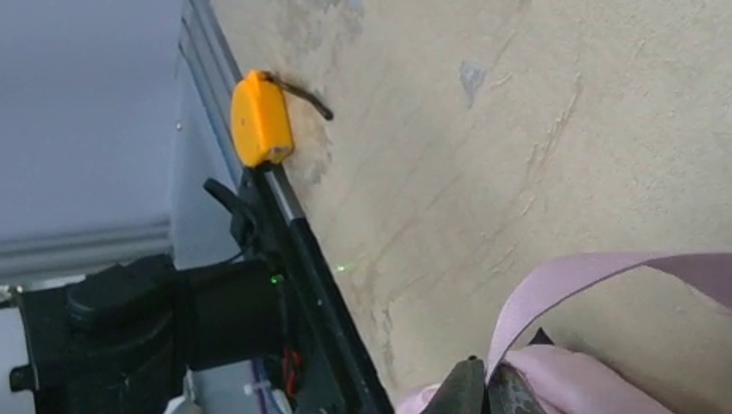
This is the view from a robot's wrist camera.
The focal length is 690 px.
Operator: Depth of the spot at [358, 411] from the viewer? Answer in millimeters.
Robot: 395mm
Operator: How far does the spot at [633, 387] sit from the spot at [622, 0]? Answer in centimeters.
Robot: 12cm
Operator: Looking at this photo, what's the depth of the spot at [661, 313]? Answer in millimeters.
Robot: 192mm
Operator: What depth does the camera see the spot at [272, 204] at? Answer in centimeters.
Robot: 48cm
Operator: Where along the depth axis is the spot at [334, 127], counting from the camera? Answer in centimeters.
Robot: 39cm
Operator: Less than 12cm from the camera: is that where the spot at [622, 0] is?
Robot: No
